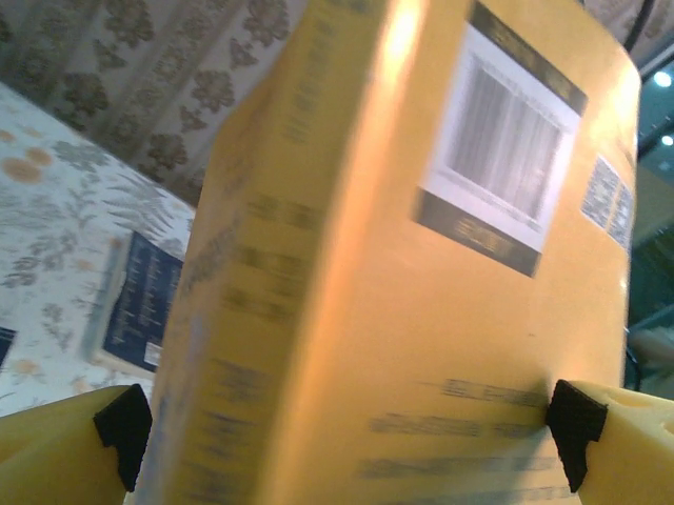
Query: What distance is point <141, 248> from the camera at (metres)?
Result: About 0.52 m.
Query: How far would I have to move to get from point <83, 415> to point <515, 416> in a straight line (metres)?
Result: I get 0.09 m.
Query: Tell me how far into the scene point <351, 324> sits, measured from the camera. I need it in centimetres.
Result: It's about 7 cm away.
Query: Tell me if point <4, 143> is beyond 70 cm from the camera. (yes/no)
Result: no
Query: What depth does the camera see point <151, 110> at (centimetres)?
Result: Maybe 65 cm.
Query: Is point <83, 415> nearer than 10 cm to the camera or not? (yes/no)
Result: yes
